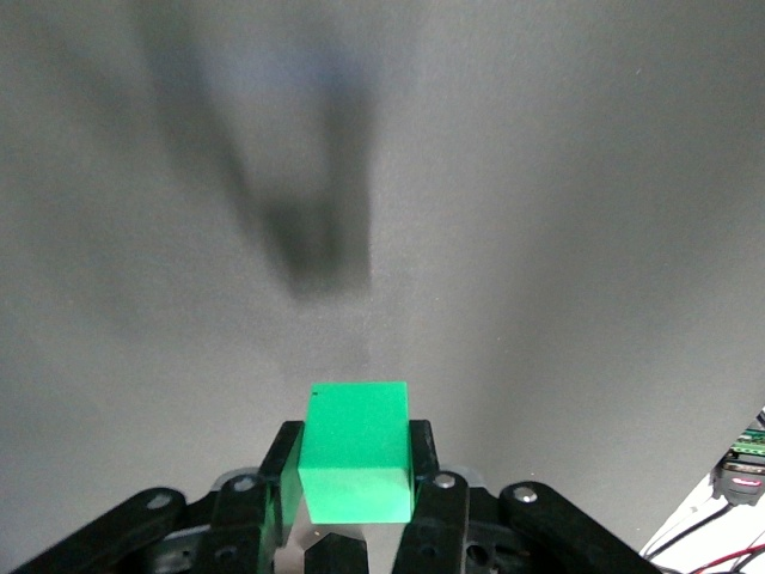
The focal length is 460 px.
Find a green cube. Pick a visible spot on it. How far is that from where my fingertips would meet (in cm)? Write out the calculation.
Where the fingertips would meet: at (357, 467), depth ≈ 16.4 cm
Green cube: at (354, 463), depth ≈ 14.0 cm
Ahead = object depth - fingertip depth = 14.0 - 16.4 = -2.4 cm
Right of the fingertips ≈ 0.1 cm
Down from the fingertips ≈ -1.0 cm
Total distance = sqrt(ahead^2 + right^2 + down^2) = sqrt((-2.4)^2 + 0.1^2 + (-1.0)^2) = 2.6 cm
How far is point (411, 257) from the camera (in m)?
0.21
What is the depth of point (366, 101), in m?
0.16
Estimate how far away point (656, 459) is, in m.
0.34
